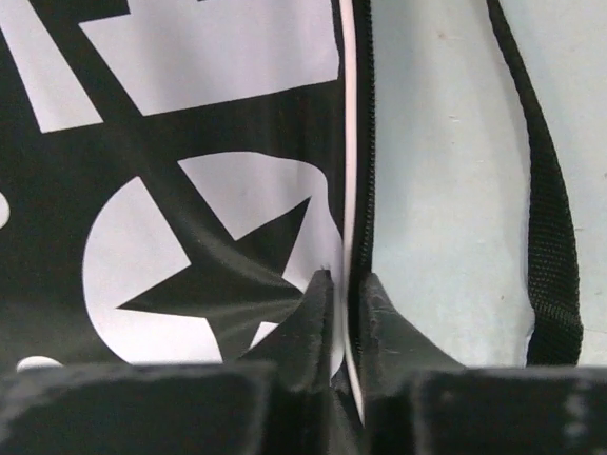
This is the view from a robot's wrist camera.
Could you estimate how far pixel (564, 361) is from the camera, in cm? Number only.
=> 14.8
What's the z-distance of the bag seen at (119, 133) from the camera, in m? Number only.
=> 0.147
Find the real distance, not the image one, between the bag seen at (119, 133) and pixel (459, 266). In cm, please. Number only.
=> 11.7
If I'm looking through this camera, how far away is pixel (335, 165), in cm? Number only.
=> 13.8
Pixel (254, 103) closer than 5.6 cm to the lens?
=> nope
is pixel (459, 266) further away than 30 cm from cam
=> nope
